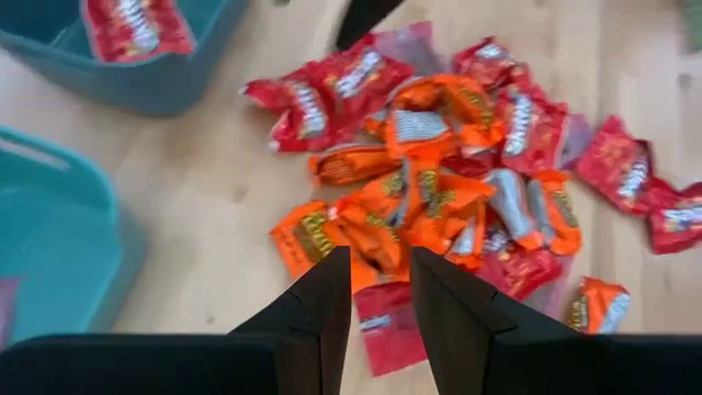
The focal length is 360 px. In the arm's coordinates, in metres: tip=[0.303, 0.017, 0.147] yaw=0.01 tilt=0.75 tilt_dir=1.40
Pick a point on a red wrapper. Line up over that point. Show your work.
Red wrapper: pixel (676, 217)
Where the gripper would land: (333, 310)
Gap right in the image ≈ 0.292 m
Gap up in the image ≈ 0.078 m
Image right, in the arm's axes = (cos(yaw), sin(yaw)) = (cos(0.01), sin(0.01)) = (1.000, 0.010)
Image up, in the arm's axes = (-sin(yaw), cos(yaw)) = (-0.010, 1.000)
Move = gap right × image right + gap up × image up = 0.292 × (1.000, 0.010) + 0.078 × (-0.010, 1.000) = (0.291, 0.081) m
Goal = tip + move = (0.303, 0.017) + (0.291, 0.081) = (0.594, 0.098) m
Length of the move = √(0.291² + 0.081²) = 0.302 m
Lined up to begin with (within 0.02 m)? 0.302 ≥ 0.02, so no
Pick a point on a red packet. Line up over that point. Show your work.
Red packet: pixel (137, 29)
Where the gripper would land: (333, 310)
Gap right in the image ≈ -0.166 m
Gap up in the image ≈ 0.212 m
Image right, in the arm's axes = (cos(yaw), sin(yaw)) = (cos(0.01), sin(0.01)) = (1.000, 0.010)
Image up, in the arm's axes = (-sin(yaw), cos(yaw)) = (-0.010, 1.000)
Move = gap right × image right + gap up × image up = -0.166 × (1.000, 0.010) + 0.212 × (-0.010, 1.000) = (-0.168, 0.210) m
Goal = tip + move = (0.303, 0.017) + (-0.168, 0.210) = (0.135, 0.227) m
Length of the move = √((-0.168)² + 0.210²) = 0.269 m
Lined up to begin with (within 0.02 m)? 0.269 ≥ 0.02, so no
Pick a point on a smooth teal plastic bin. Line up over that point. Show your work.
Smooth teal plastic bin: pixel (155, 87)
Where the gripper would land: (333, 310)
Gap right in the image ≈ -0.126 m
Gap up in the image ≈ 0.132 m
Image right, in the arm's axes = (cos(yaw), sin(yaw)) = (cos(0.01), sin(0.01)) = (1.000, 0.010)
Image up, in the arm's axes = (-sin(yaw), cos(yaw)) = (-0.010, 1.000)
Move = gap right × image right + gap up × image up = -0.126 × (1.000, 0.010) + 0.132 × (-0.010, 1.000) = (-0.127, 0.131) m
Goal = tip + move = (0.303, 0.017) + (-0.127, 0.131) = (0.176, 0.148) m
Length of the move = √((-0.127)² + 0.131²) = 0.182 m
Lined up to begin with (within 0.02 m)? 0.182 ≥ 0.02, so no
